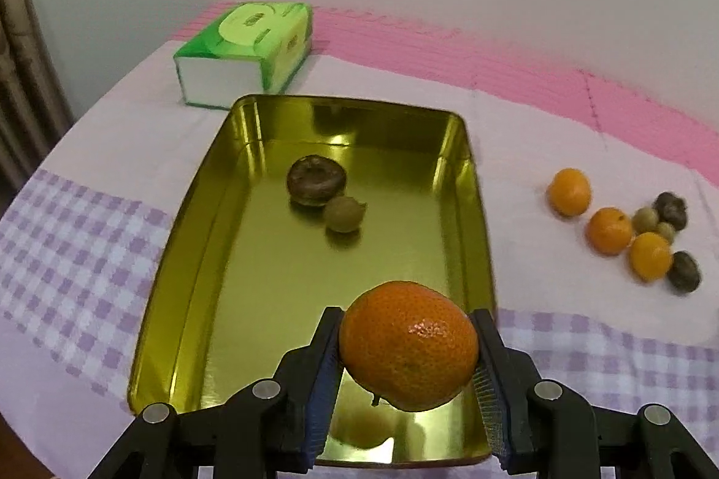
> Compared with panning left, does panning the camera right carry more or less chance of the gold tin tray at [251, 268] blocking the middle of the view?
less
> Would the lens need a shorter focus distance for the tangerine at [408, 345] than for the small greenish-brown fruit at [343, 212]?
yes
